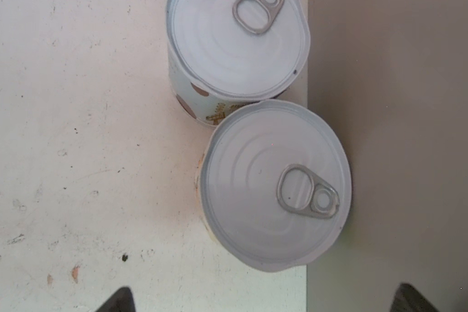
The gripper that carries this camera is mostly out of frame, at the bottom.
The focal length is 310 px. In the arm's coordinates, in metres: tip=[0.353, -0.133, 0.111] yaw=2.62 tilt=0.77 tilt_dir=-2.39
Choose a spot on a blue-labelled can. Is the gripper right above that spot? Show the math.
Blue-labelled can: pixel (237, 33)
Where the gripper would land: (214, 264)
Gap right in the image: about -0.001 m
Gap up in the image: about 0.110 m
Image right, in the arm's axes = (cos(yaw), sin(yaw)) = (cos(2.62), sin(2.62)) = (-0.867, 0.498)
Image up, in the arm's axes = (-sin(yaw), cos(yaw)) = (-0.498, -0.867)
Move = gap right * image right + gap up * image up = -0.001 * (-0.867, 0.498) + 0.110 * (-0.498, -0.867) = (-0.054, -0.096) m
Target = tip + move = (0.353, -0.133) + (-0.054, -0.096) = (0.299, -0.229) m
Length of the move = sqrt((-0.054)^2 + (-0.096)^2) = 0.110 m
Lined up (within 0.02 m)? 0.110 >= 0.02, so no
